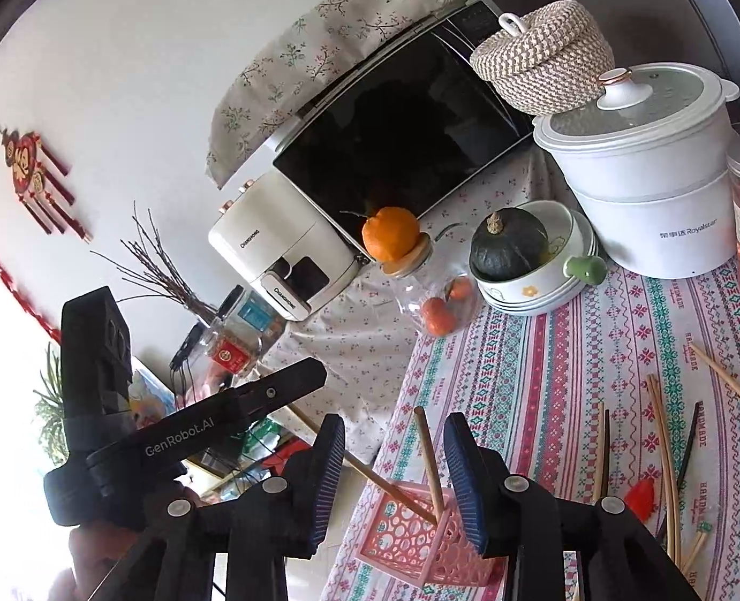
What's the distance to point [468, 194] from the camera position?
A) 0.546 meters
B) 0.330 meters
A
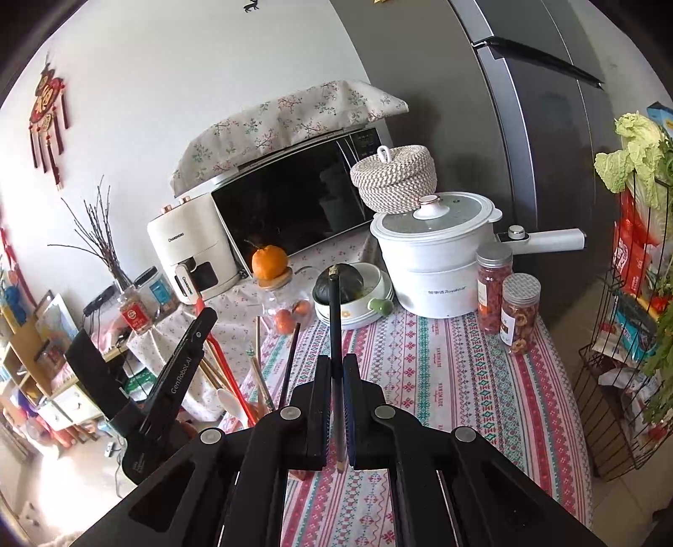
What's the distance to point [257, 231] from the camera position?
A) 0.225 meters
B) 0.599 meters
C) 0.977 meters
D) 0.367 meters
B
